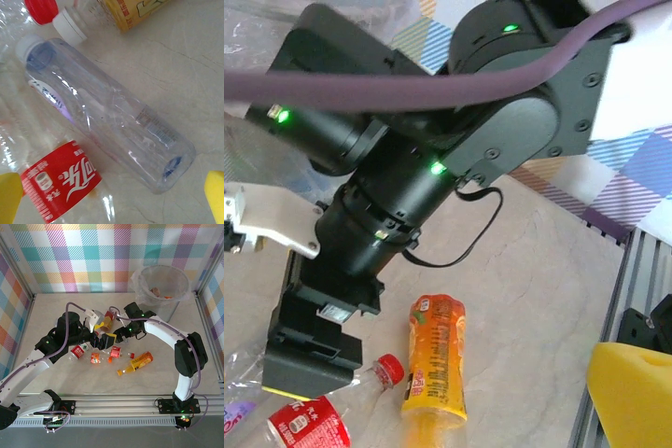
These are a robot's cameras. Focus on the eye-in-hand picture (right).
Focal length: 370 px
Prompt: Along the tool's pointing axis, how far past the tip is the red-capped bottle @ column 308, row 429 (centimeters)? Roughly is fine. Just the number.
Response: 12

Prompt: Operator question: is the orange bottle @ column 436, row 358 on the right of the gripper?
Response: Yes.

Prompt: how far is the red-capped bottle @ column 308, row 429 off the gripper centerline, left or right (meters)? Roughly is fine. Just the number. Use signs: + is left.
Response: 0.07

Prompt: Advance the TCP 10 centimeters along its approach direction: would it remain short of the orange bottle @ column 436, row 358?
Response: Yes.

